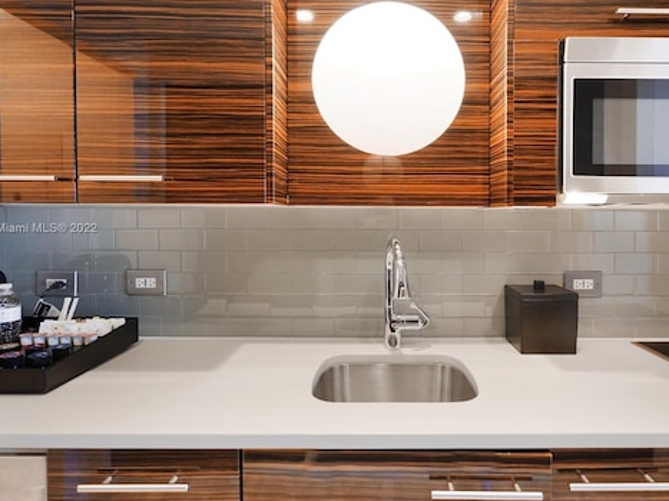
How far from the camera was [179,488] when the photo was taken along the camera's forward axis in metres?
1.10

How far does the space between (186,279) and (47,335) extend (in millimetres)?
426

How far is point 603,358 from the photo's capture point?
1.50 m

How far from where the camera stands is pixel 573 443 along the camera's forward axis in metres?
1.02

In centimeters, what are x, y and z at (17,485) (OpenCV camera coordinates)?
(-64, 47, 112)

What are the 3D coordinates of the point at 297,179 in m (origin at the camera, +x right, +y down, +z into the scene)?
(-0.11, -0.22, 1.61)

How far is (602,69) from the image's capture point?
121 centimetres

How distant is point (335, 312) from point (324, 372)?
25 cm

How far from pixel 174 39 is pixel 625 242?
153cm

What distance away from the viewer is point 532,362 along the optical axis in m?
1.47

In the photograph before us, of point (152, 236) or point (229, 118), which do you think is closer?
point (229, 118)

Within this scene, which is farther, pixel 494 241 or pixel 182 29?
pixel 494 241

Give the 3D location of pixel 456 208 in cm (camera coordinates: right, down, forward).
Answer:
(41, -14, 171)

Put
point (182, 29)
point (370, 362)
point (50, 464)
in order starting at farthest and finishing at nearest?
point (370, 362) → point (182, 29) → point (50, 464)

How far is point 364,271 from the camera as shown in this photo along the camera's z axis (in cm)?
176

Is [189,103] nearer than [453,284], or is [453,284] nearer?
[189,103]

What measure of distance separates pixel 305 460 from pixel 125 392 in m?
0.50

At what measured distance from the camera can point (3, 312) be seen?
161 cm

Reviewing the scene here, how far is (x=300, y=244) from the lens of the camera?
177 cm

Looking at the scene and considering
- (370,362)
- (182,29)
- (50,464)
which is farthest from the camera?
(370,362)

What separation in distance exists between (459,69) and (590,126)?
0.50 m

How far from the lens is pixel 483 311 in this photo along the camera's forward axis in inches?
68.3

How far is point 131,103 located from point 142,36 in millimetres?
179
